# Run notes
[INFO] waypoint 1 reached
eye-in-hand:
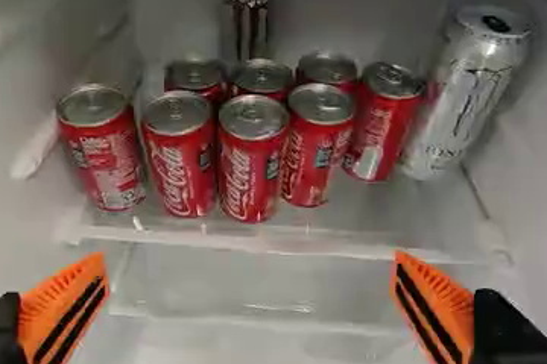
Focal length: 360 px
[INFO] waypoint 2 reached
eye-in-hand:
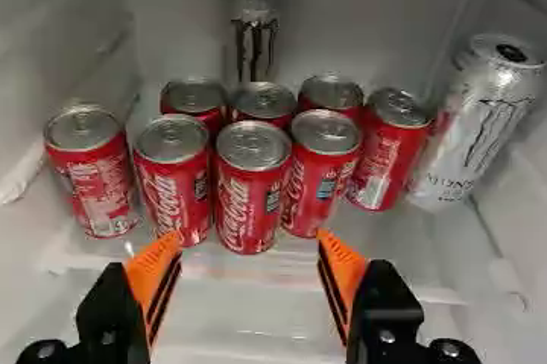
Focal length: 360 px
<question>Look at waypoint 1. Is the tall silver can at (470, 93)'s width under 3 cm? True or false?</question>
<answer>False.</answer>
